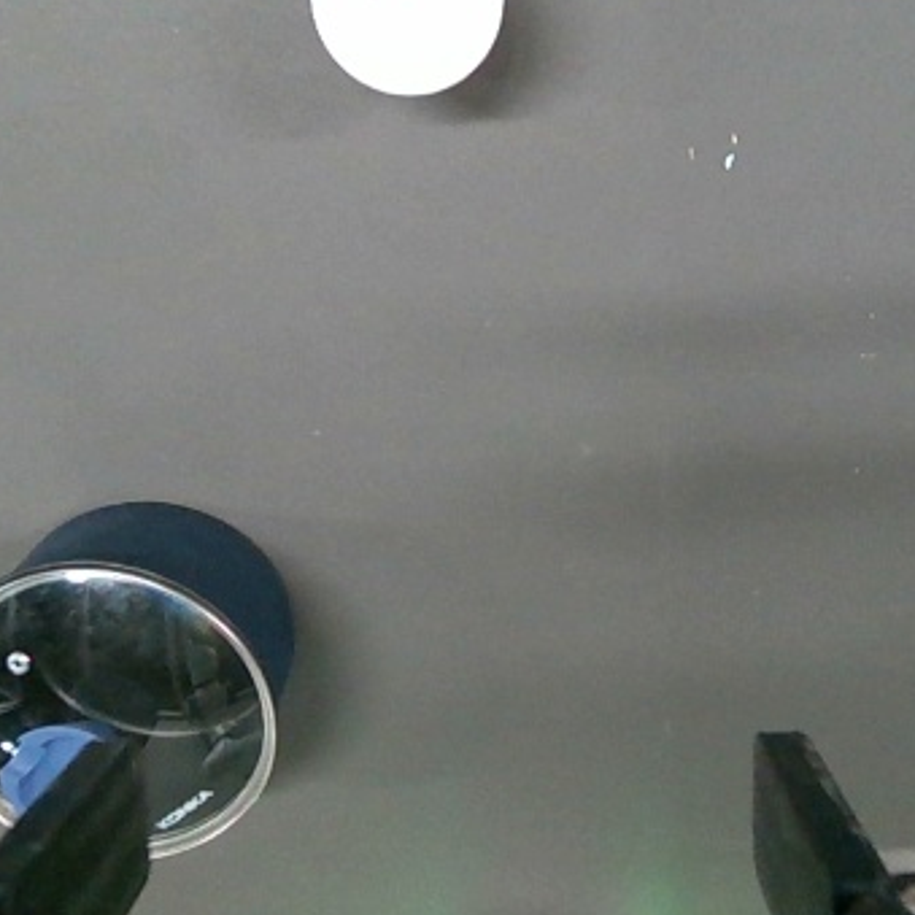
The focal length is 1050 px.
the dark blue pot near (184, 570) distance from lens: 51.7cm
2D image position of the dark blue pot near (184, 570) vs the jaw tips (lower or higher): Higher
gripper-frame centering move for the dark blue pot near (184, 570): Left: 15.5cm, down: 4.9cm
